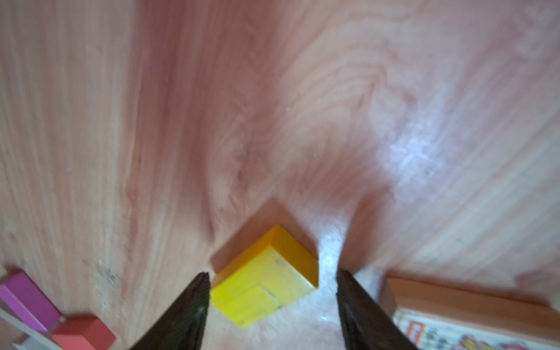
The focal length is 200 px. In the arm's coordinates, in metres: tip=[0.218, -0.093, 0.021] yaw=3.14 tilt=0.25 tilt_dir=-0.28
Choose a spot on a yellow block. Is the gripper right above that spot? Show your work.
Yellow block: at (263, 290)
Spot straight below the gripper: (275, 282)
Offset right in the image ≈ -0.005 m
Offset up in the image ≈ -0.003 m
Image right, in the arm's axes = (cos(yaw), sin(yaw)) = (cos(3.14), sin(3.14)) = (-1.000, 0.002)
Image up, in the arm's axes = (-sin(yaw), cos(yaw)) = (-0.002, -1.000)
Move = offset right × image right + offset up × image up = -0.005 × (-1.000, 0.002) + (-0.003) × (-0.002, -1.000) = (0.005, 0.003) m
Goal = tip + move = (0.218, -0.093) + (0.005, 0.003) = (0.223, -0.090) m
Distance to move = √(0.005² + 0.003²) = 0.006 m
Lined up (within 0.02 m)? 0.006 < 0.02, so yes
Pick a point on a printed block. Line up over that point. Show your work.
Printed block: at (454, 321)
Spot straight below the gripper: (275, 282)
Offset right in the image ≈ 0.072 m
Offset up in the image ≈ 0.004 m
Image right, in the arm's axes = (cos(yaw), sin(yaw)) = (cos(3.14), sin(3.14)) = (-1.000, 0.002)
Image up, in the arm's axes = (-sin(yaw), cos(yaw)) = (-0.002, -1.000)
Move = offset right × image right + offset up × image up = 0.072 × (-1.000, 0.002) + 0.004 × (-0.002, -1.000) = (-0.072, -0.004) m
Goal = tip + move = (0.218, -0.093) + (-0.072, -0.004) = (0.146, -0.097) m
Distance to move = √((-0.072)² + (-0.004)²) = 0.072 m
Lined up to begin with (within 0.02 m)? 0.072 ≥ 0.02, so no
